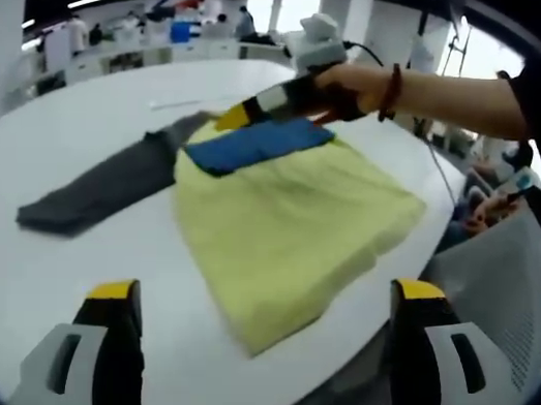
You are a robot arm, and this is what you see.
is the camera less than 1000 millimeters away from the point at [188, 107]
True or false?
True.
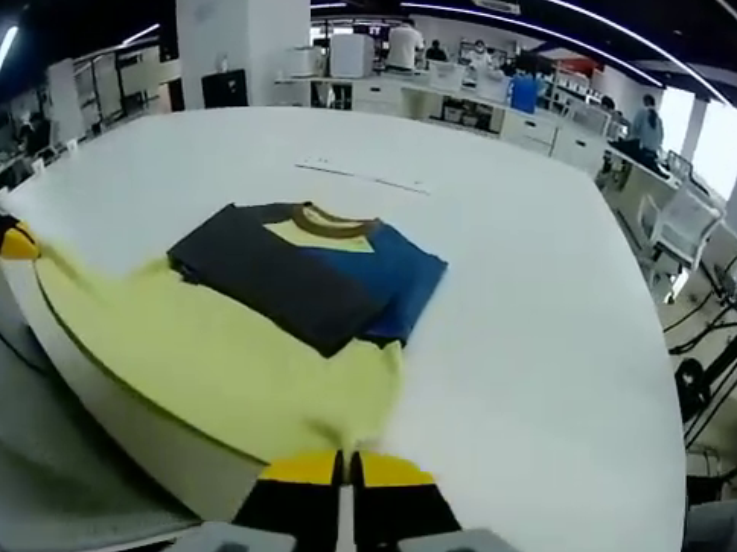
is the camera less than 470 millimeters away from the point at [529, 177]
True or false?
False.
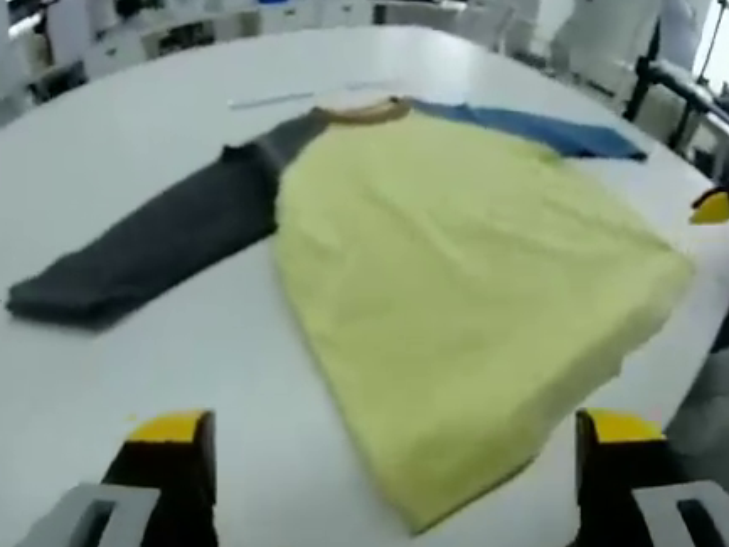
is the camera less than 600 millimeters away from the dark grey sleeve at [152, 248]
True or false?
True.
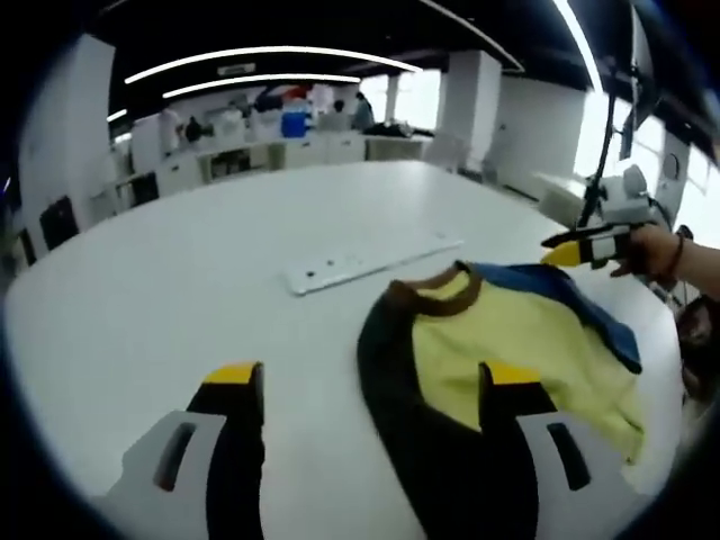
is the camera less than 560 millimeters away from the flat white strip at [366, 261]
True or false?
True.
